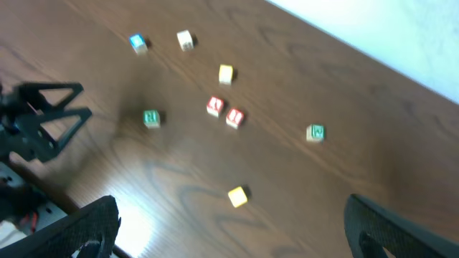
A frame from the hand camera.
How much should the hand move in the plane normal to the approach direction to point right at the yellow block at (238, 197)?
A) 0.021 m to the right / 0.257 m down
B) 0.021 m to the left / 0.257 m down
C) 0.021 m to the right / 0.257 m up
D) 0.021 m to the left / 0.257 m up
A
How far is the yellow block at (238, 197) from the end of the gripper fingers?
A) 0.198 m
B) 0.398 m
B
